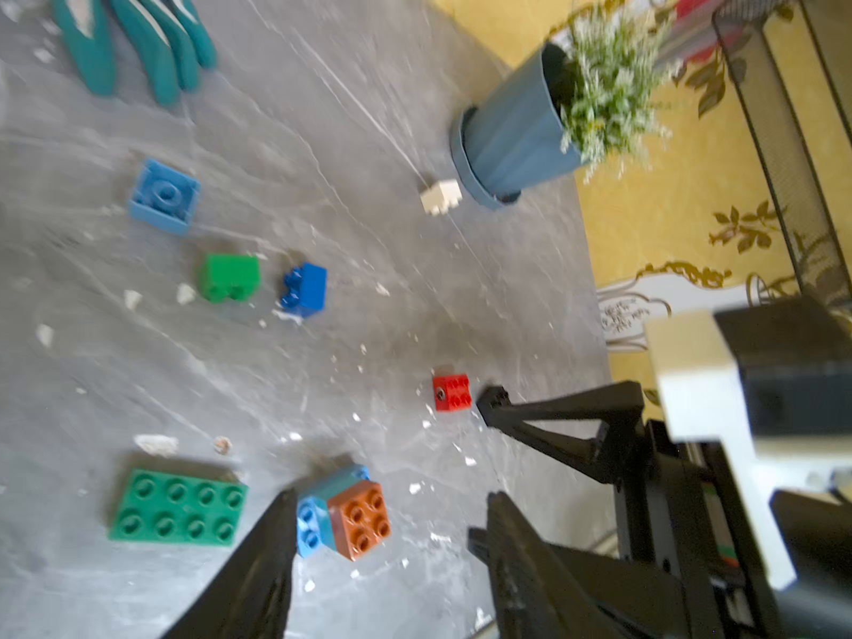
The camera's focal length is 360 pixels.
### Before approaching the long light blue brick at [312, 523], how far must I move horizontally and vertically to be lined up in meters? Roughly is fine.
0.05 left, 0.14 down

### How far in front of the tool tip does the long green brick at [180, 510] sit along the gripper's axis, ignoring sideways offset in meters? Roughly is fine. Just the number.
0.07

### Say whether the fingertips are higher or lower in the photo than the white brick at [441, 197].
lower

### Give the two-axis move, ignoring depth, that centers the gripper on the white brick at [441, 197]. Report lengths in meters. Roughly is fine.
0.06 right, 0.02 up

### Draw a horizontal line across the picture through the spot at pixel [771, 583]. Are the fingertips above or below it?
above

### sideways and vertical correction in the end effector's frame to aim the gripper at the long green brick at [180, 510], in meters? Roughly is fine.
0.11 left, 0.09 down

